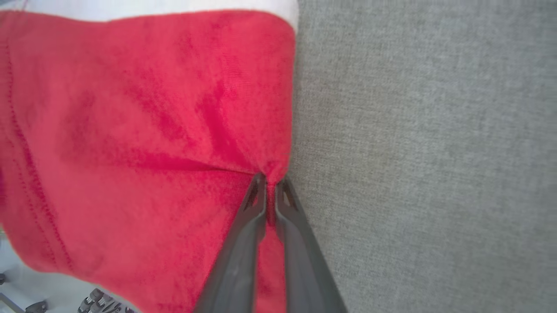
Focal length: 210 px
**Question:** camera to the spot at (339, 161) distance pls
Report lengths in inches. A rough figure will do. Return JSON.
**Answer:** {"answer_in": 4}

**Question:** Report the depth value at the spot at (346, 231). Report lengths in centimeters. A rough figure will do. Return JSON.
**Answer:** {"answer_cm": 10}

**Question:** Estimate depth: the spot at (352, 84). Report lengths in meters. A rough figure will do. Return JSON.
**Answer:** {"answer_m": 0.09}

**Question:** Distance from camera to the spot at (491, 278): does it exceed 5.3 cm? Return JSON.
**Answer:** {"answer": true}

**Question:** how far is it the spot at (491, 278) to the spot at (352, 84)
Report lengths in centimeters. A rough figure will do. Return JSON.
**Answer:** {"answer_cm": 10}

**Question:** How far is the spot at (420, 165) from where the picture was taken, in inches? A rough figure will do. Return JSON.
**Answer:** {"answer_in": 3}

